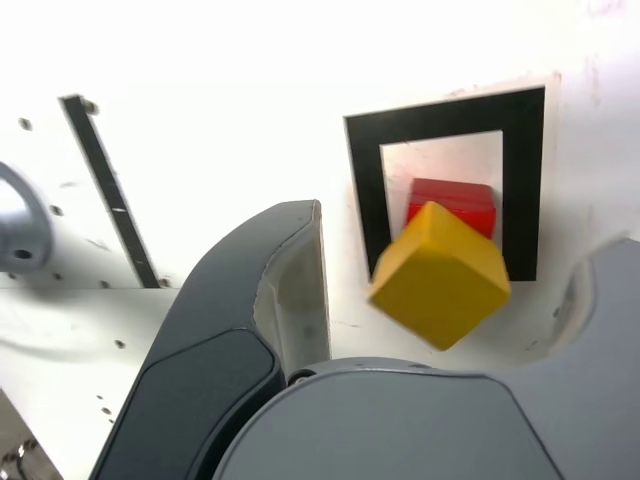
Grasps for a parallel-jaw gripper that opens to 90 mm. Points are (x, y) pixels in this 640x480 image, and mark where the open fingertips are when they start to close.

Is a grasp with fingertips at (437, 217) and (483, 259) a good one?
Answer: No

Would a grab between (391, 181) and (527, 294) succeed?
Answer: Yes

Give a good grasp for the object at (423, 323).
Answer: [[353, 250], [529, 253]]

